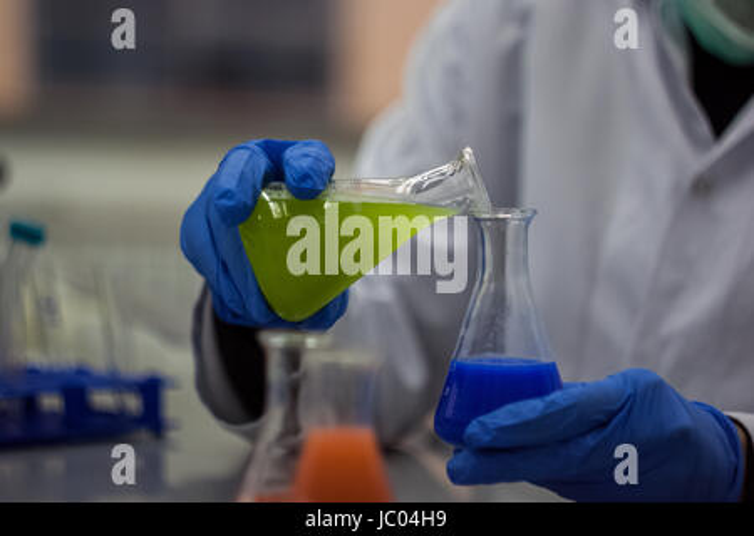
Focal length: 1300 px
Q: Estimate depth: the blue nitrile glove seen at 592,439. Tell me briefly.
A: Estimated at 29.3in.
